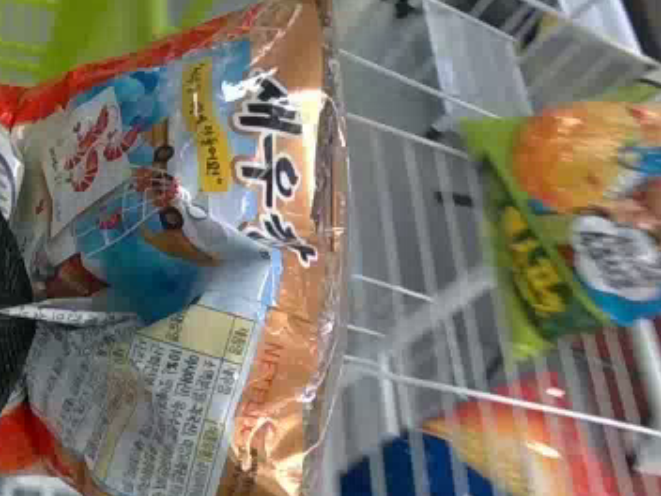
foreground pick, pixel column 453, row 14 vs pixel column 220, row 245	Pixel column 220, row 245
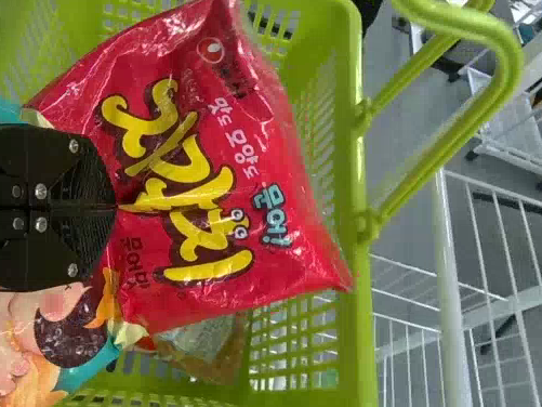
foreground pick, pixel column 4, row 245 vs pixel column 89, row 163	Pixel column 4, row 245
